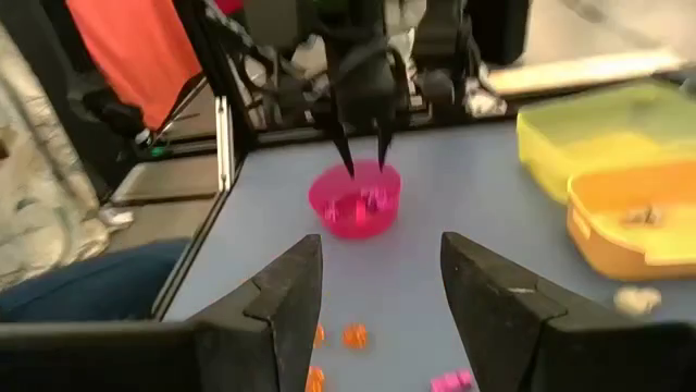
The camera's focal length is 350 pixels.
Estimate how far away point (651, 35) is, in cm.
249.3
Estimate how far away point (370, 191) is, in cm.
47.7
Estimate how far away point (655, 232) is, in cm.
35.5
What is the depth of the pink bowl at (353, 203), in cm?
45.6
